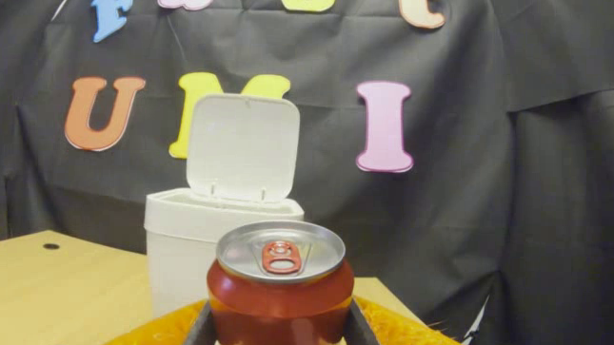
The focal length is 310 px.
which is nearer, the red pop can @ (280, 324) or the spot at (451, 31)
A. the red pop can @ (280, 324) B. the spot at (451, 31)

A

